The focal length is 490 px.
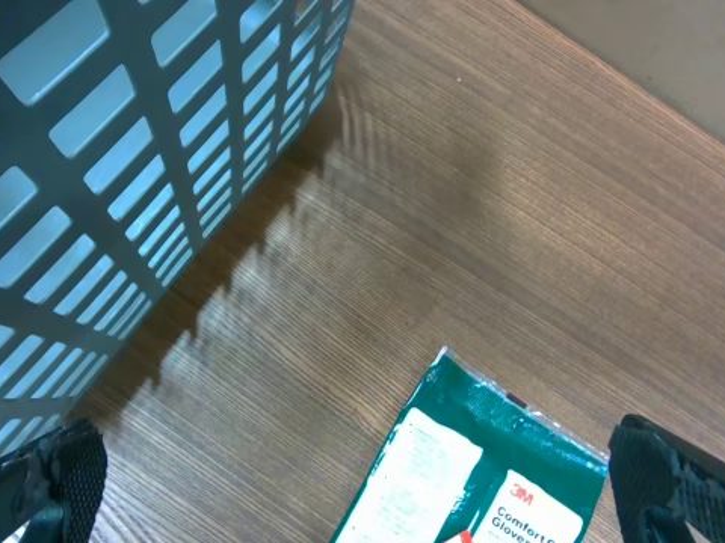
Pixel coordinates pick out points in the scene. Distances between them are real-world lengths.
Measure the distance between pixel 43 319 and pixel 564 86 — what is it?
42.2 centimetres

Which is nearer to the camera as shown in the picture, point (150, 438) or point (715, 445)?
point (150, 438)

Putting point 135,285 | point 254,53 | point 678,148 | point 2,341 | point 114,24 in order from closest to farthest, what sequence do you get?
point 114,24
point 2,341
point 254,53
point 135,285
point 678,148

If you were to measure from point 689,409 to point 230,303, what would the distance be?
1.090 feet

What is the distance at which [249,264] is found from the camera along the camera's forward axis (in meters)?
0.338

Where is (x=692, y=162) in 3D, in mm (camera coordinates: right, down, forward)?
(283, -94, 417)

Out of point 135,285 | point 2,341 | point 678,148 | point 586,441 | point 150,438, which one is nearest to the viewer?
point 2,341

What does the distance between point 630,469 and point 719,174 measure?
43.8 cm

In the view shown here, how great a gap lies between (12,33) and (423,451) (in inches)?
11.09

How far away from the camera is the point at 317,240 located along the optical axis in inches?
13.77

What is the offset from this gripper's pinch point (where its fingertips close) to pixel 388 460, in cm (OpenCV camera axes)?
(1.7, 8.2, 20.4)

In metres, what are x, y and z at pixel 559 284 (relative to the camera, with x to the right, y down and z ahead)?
(0.147, 0.010, 0.364)

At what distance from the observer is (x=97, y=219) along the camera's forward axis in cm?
16.0

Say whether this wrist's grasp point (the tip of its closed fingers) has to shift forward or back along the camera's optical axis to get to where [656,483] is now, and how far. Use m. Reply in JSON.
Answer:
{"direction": "back", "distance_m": 0.017}

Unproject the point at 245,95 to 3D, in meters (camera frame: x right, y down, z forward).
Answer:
(-0.050, -0.075, 0.209)

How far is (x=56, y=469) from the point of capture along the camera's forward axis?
3.09 inches

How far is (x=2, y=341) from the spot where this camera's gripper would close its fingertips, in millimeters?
127

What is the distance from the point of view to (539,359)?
0.344 meters

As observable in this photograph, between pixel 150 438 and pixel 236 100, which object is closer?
pixel 236 100

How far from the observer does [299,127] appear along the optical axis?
327mm

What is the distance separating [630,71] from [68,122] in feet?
1.529

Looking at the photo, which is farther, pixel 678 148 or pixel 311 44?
pixel 678 148

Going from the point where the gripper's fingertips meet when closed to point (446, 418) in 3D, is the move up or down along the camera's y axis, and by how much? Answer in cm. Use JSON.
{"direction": "down", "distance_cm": 6.0}

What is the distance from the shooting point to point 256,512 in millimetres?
292

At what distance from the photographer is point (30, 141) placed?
113mm

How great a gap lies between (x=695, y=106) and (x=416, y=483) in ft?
1.300

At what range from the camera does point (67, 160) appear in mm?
129
